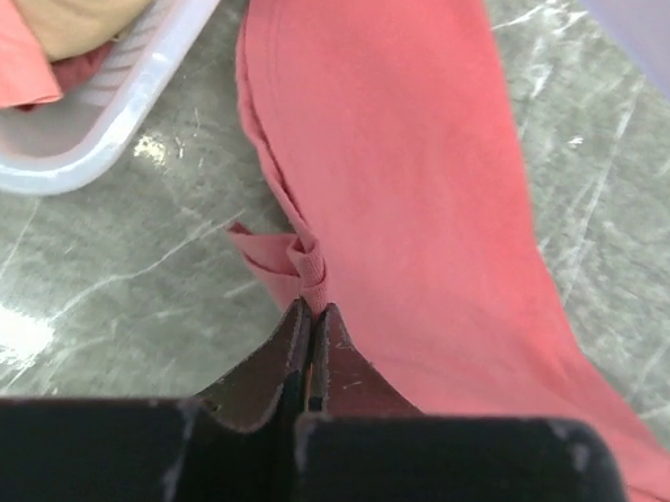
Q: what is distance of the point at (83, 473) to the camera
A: ~0.031 meters.
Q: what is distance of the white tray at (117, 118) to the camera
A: ~0.205 meters.
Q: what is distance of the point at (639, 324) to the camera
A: ~0.490 meters.
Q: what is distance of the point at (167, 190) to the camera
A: ~0.315 meters.
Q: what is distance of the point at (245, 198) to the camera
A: ~0.333 meters.
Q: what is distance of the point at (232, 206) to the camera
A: ~0.331 meters.
